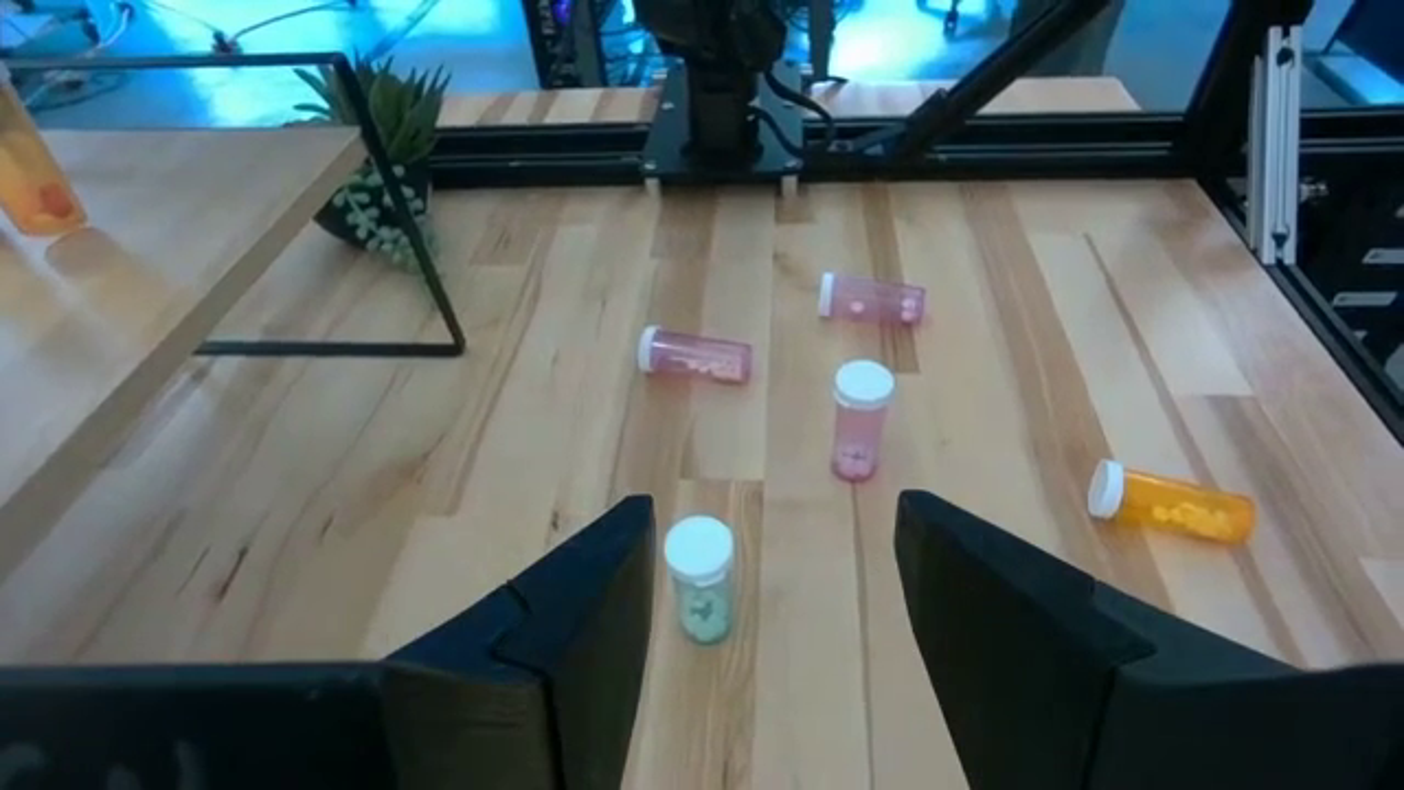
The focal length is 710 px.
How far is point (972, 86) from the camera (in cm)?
50.7
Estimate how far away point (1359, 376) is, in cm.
38.9
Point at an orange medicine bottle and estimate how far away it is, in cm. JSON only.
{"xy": [40, 205], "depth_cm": 27.6}
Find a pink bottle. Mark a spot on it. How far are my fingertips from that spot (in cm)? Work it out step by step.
Where the fingertips would meet: at (775, 526), depth ≈ 11.0 cm
Pink bottle: at (674, 352), depth ≈ 41.0 cm
Ahead = object depth - fingertip depth = 41.0 - 11.0 = 30.0 cm
Right of the fingertips ≈ -3.0 cm
Down from the fingertips ≈ -4.8 cm
Straight-line distance = √(ahead² + right² + down²) = √(30.0² + (-3.0)² + (-4.8)²) = 30.5 cm
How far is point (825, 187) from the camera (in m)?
0.559
